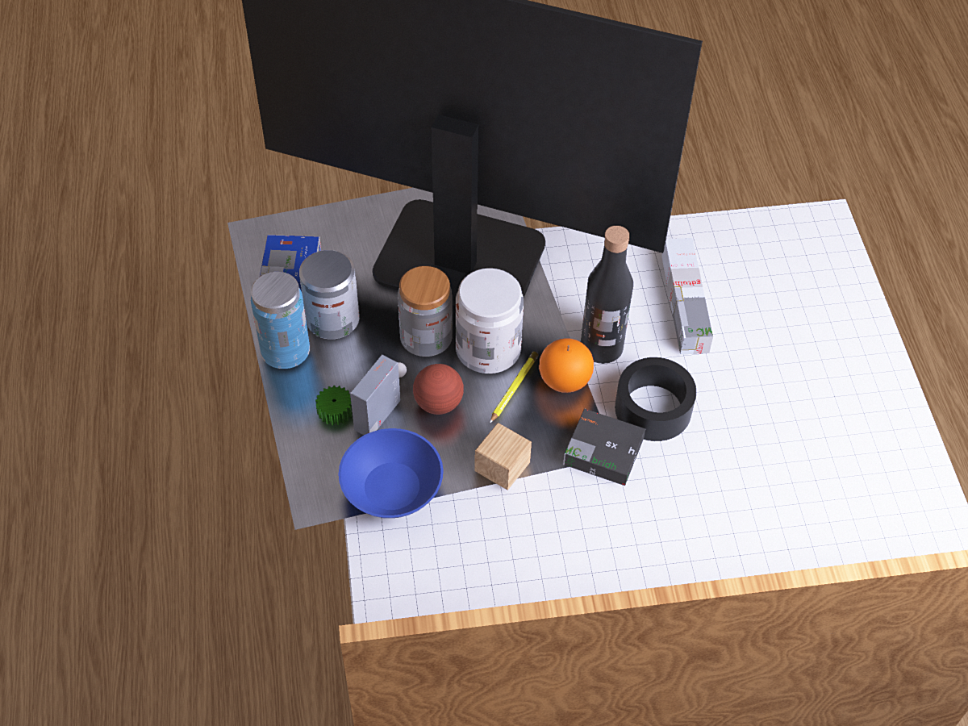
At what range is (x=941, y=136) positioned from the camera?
338.5 centimetres

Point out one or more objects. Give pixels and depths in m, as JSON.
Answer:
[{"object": "block", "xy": [502, 456], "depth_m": 1.722}, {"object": "box", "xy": [375, 395], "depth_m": 1.744}]

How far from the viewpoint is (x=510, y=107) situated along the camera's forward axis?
5.603 ft

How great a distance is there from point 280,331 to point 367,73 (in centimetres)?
35.1

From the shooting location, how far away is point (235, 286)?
3.07 m

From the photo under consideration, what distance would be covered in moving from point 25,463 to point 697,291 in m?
1.55

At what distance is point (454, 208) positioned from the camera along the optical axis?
72.85 inches

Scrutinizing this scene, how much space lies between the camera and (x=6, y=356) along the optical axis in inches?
116.11

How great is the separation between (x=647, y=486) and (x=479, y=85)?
549 millimetres

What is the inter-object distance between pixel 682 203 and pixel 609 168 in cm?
154.4

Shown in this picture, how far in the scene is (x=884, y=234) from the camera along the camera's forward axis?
125.65 inches

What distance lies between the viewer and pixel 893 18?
3647 mm

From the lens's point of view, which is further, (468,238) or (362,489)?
(468,238)

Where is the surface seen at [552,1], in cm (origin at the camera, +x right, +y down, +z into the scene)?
(18.3, -96.9, 366.9)

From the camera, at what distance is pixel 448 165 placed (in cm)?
178.8

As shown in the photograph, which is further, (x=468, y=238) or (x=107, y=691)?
(x=107, y=691)

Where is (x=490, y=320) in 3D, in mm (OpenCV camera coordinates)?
(9, -55, 1766)

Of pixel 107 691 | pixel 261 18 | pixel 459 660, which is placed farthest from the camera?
pixel 107 691
